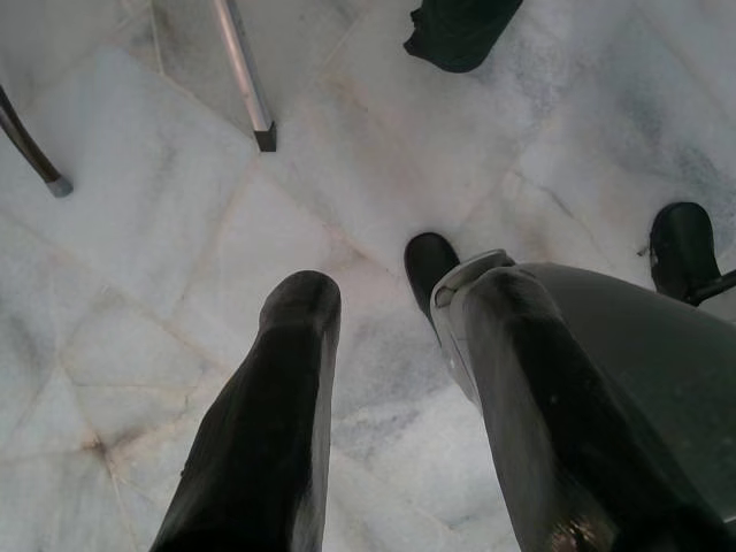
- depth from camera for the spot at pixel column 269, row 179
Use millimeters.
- about 600 mm
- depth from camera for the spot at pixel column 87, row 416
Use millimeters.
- about 659 mm
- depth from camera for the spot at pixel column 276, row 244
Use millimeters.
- about 610 mm
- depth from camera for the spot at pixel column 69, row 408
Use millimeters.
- about 660 mm
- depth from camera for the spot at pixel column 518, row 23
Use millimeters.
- about 559 mm
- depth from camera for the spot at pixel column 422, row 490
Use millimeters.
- about 632 mm
